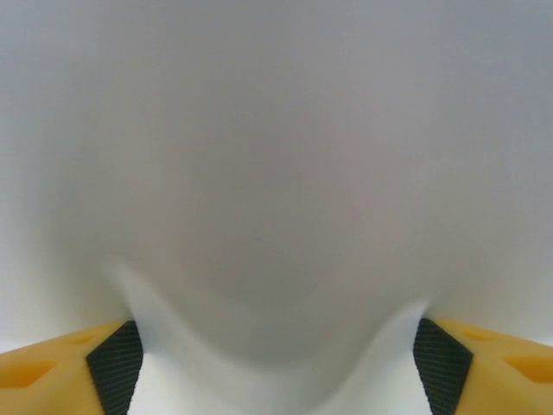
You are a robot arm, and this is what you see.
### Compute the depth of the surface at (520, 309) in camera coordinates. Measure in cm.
Roughly 8.9 centimeters from the viewpoint.

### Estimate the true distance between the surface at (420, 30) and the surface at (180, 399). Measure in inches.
~4.6 inches

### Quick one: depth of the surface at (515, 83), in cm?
Somewhere near 6.5 centimeters.

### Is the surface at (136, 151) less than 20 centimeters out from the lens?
Yes.

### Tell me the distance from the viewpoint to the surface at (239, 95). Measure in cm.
Depth: 6.6 centimeters.

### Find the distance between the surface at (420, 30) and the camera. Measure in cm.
Depth: 6.1 centimeters.

